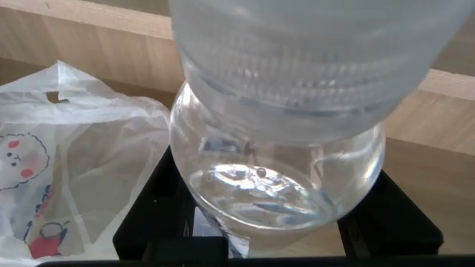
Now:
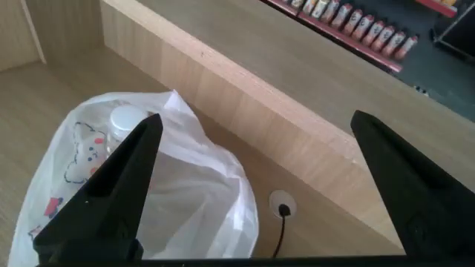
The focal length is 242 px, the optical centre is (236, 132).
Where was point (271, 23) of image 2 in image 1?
out of view
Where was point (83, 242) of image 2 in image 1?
on the gripper
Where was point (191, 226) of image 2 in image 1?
[143, 178]
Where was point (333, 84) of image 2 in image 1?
out of view
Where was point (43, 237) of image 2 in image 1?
on the gripper
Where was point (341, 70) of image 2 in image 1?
out of view
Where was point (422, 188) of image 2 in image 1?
on the gripper
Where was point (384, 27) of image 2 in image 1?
out of view
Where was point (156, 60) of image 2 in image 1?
[54, 52]
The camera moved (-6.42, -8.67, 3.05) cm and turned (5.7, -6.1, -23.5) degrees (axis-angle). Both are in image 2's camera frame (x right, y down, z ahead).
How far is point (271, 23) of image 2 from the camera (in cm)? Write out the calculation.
In image 1: out of view, so can't triangulate
Estimated depth ~ 28.6 cm
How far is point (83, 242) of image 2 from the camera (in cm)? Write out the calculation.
In image 1: it moves with the camera, so can't triangulate
Estimated depth ~ 6.1 cm
